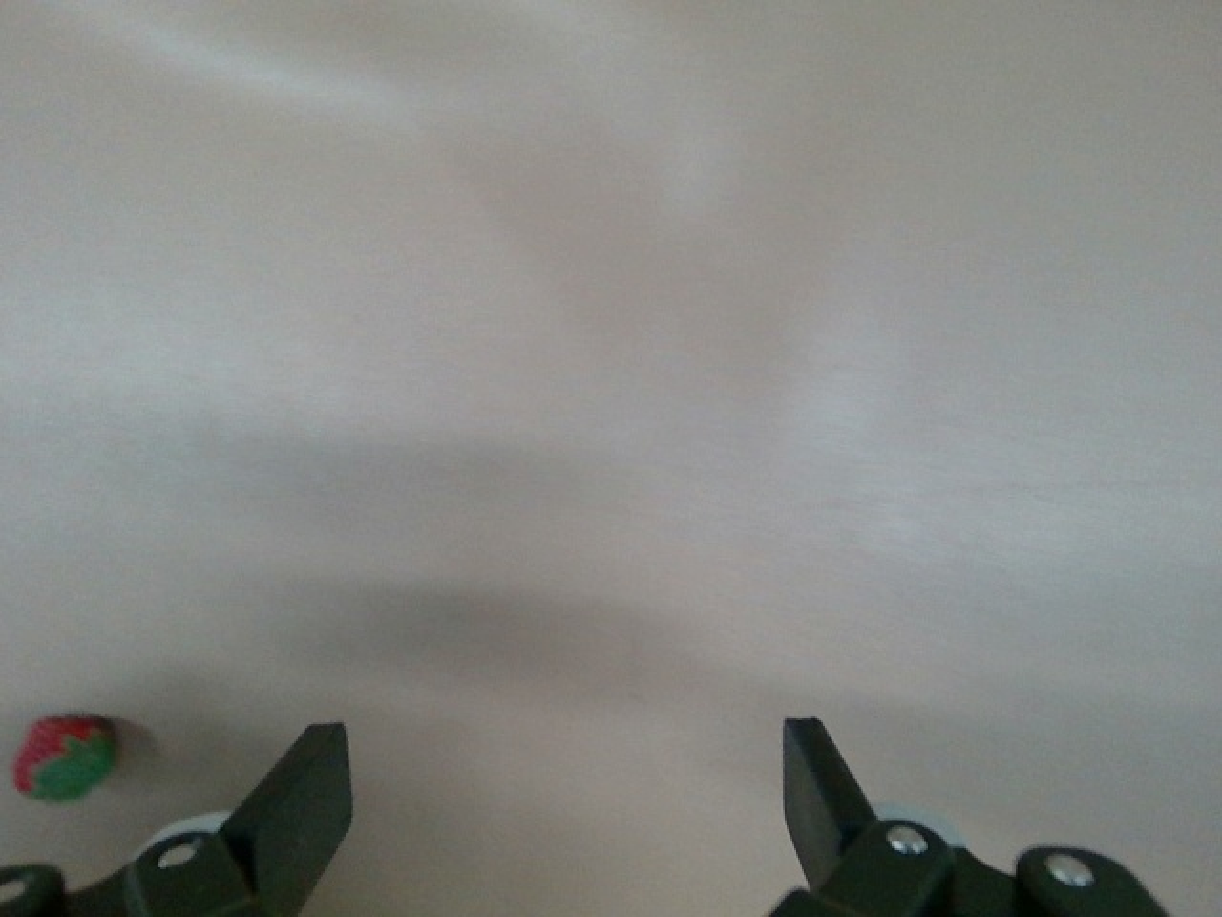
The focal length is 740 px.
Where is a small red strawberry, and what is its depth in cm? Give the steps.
Location: (65, 755)
Edge pixels: (64, 717), (64, 799)
Size in the image = 799 - 717 = 82 px
Real size ≈ 3.1 cm
Distance = focal length · real size / size in the image = 740 · 3.1 / 82 = 28.0 cm
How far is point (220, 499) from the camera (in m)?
0.306
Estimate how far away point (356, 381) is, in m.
0.304
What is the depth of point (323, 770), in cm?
13.7
